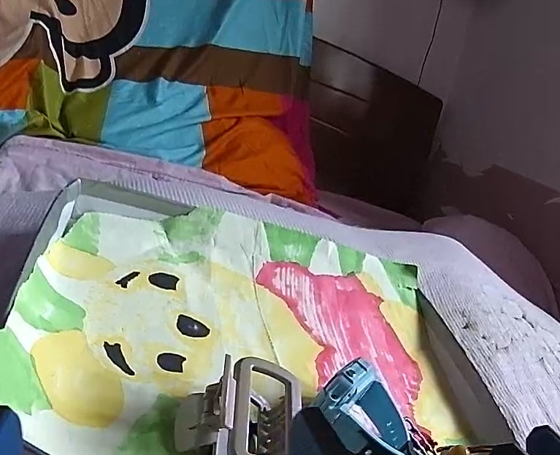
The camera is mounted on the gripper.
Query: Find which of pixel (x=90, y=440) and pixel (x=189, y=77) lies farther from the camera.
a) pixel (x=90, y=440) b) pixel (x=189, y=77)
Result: b) pixel (x=189, y=77)
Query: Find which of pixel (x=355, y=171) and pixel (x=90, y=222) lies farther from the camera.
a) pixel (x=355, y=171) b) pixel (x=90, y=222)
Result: a) pixel (x=355, y=171)
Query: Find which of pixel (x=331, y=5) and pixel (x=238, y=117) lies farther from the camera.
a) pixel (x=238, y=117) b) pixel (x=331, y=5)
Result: b) pixel (x=331, y=5)
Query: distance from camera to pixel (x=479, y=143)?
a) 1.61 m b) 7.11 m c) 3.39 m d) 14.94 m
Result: a) 1.61 m
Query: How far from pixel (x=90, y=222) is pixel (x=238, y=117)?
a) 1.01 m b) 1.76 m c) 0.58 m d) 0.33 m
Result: a) 1.01 m
